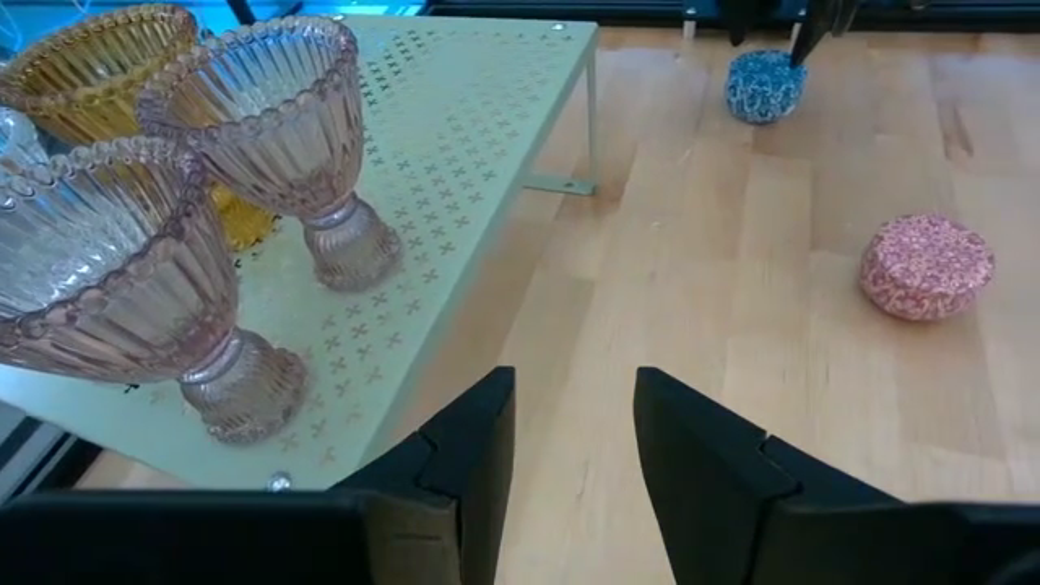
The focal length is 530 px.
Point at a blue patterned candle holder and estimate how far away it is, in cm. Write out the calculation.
Pixel: (764, 83)
Edges: (727, 87), (801, 87)
Apparent size = 801 - 727 = 74 px
Actual size: about 5.9 cm
Distance from the camera = focal length * actual size / apparent size = 530 * 5.9 / 74 = 42.3 cm
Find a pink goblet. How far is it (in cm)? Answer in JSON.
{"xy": [254, 96], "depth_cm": 19.4}
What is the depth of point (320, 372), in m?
0.20
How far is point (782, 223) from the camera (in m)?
0.39
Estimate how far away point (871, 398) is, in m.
0.30
